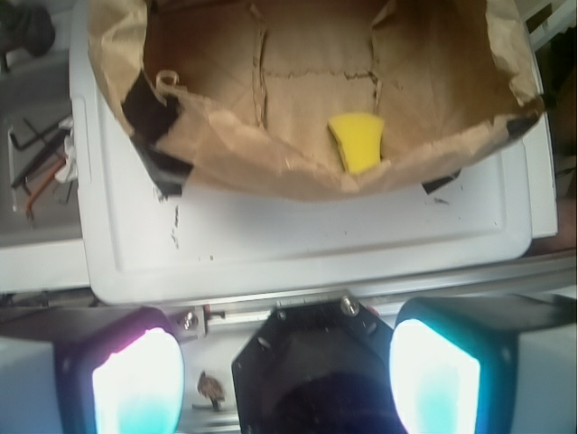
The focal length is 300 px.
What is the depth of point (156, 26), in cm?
26.6
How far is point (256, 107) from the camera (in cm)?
26.2
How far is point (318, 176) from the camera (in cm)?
13.4
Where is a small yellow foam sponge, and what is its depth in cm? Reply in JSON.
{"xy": [358, 131], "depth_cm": 23.8}
